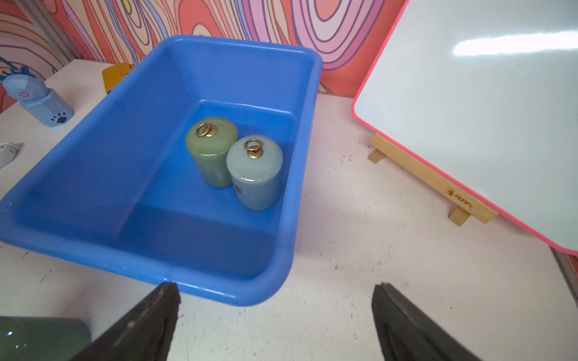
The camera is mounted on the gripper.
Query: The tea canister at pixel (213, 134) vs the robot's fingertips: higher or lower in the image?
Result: higher
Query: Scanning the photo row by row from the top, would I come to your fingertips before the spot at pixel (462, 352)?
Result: yes
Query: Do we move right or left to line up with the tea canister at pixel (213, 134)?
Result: left
